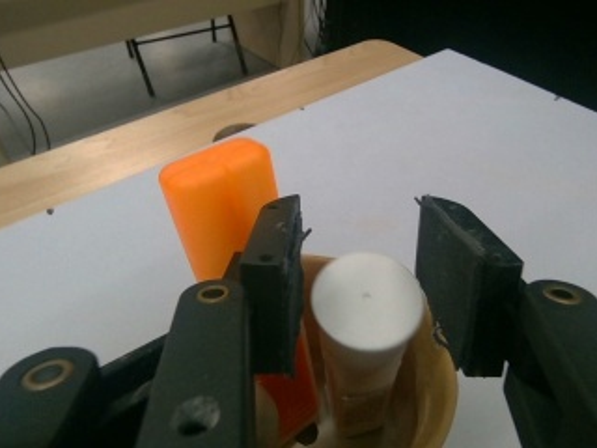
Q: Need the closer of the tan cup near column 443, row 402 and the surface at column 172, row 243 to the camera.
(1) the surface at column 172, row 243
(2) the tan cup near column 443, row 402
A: 2
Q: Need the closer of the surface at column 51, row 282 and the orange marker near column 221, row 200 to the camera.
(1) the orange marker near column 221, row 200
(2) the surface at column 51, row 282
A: 1
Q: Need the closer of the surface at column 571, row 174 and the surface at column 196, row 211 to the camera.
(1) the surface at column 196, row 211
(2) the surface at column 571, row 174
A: 1
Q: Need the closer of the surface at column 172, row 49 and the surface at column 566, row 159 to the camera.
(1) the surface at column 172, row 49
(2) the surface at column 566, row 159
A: 2
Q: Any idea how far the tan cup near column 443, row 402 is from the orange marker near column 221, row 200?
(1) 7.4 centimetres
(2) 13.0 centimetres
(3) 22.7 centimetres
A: 1
